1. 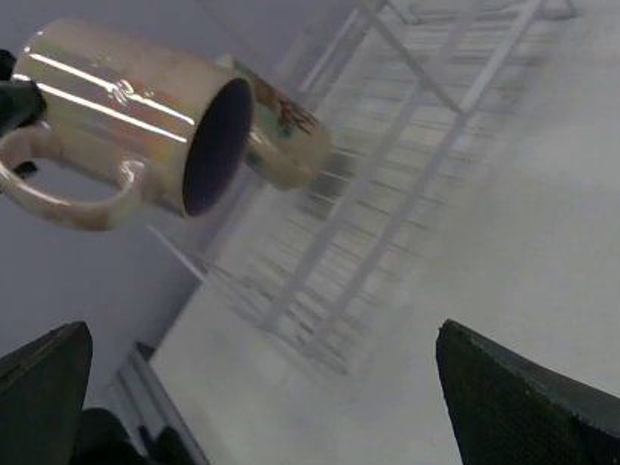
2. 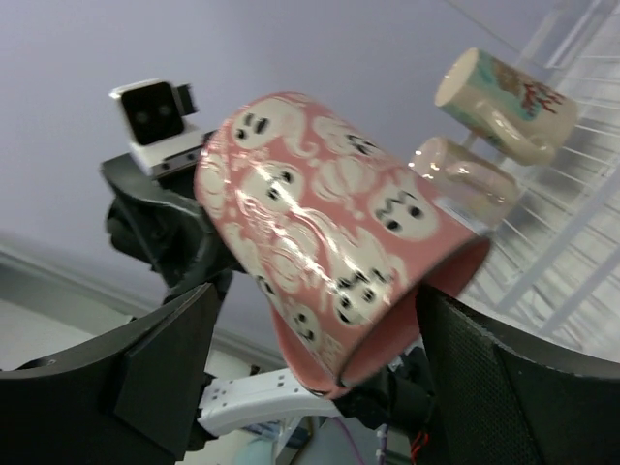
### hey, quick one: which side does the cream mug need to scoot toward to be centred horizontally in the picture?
left

